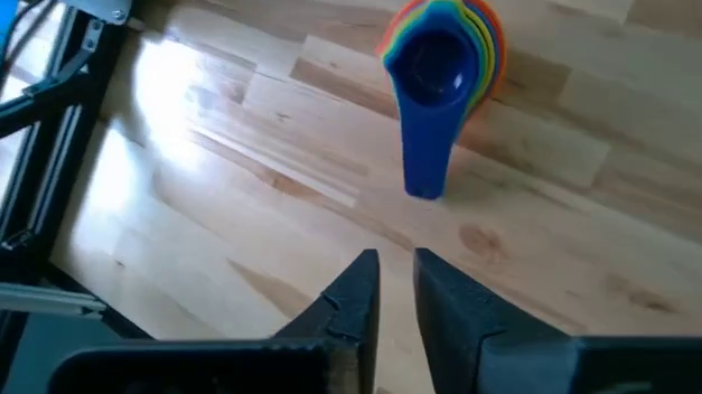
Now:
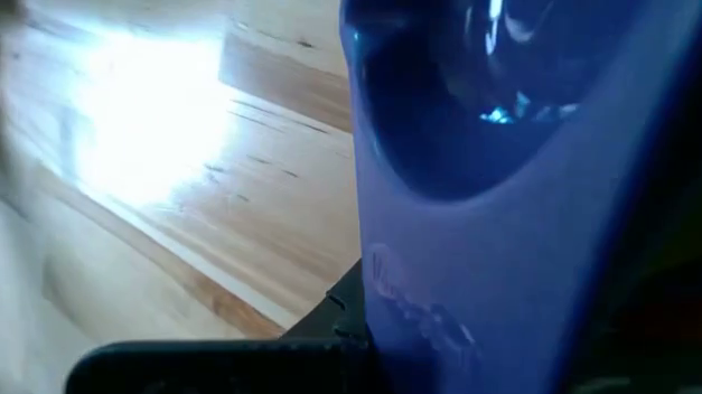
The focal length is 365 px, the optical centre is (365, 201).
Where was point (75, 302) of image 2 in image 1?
[174, 194]
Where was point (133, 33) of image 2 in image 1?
[243, 51]
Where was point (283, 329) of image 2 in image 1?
[311, 189]
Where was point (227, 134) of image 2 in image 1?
[292, 100]
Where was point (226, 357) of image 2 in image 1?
on the gripper
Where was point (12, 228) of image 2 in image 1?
[128, 154]
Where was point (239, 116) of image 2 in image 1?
[299, 93]
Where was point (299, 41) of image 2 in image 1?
[331, 64]
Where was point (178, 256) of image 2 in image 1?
[255, 160]
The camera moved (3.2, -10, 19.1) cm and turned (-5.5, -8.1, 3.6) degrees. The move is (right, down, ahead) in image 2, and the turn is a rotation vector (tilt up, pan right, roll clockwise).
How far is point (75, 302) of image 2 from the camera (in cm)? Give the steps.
In image 1: (174, 194)
Lens distortion: small
With the camera's turn undone = (174, 194) rotated by (5.5, 8.1, -3.6) degrees = (234, 170)
Disparity in x = 234 - 75 = 159 px
Pixels from centre = 234 - 365 = -131 px
Depth = (focal length * move right - pixels from centre * move ahead) / disparity = (365 * 3.2 - (-131) * 19.1) / 159 = (1168 - (-2502.1)) / 159 = 3670.1 / 159 = 23.1 cm
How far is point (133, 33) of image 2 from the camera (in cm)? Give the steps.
In image 1: (243, 51)
Lens distortion: small
With the camera's turn undone = (243, 51) rotated by (5.5, 8.1, -3.6) degrees = (284, 22)
Disparity in x = 284 - 133 = 151 px
Pixels from centre = 284 - 365 = -81 px
Depth = (focal length * move right - pixels from centre * move ahead) / disparity = (365 * 3.2 - (-81) * 19.1) / 151 = (1168 - (-1547.1)) / 151 = 2715.1 / 151 = 18.0 cm
